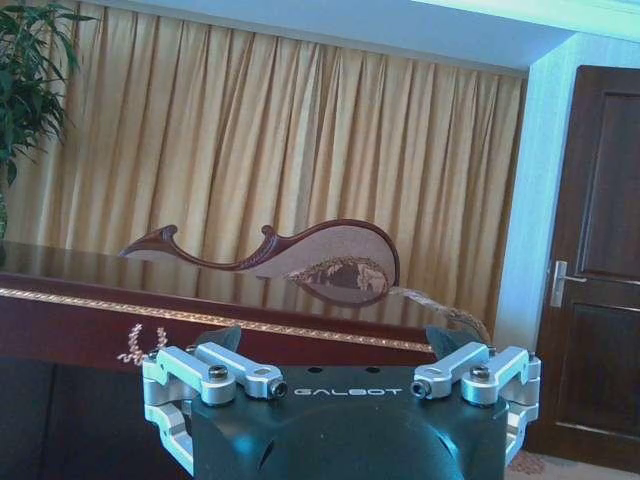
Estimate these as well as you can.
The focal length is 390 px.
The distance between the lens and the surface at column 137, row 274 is 0.8 meters.
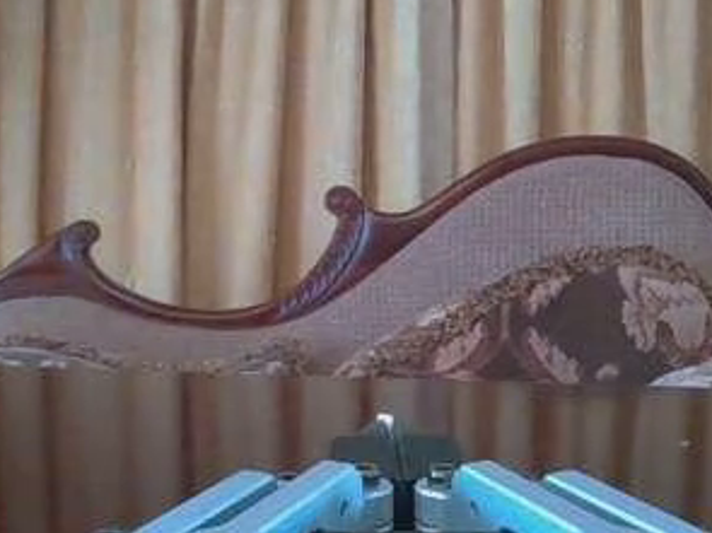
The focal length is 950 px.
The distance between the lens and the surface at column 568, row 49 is 2.4 meters.
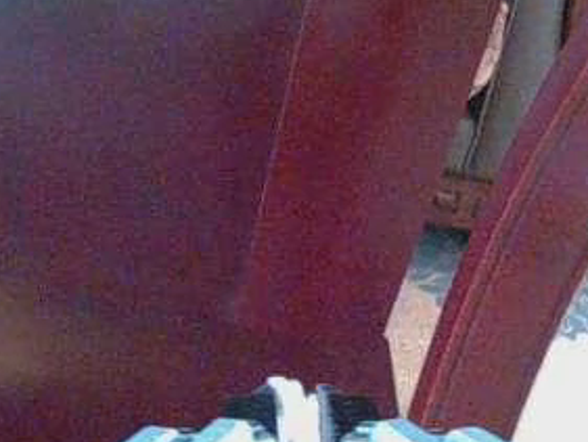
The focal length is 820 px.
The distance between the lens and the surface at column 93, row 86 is 0.7 meters.
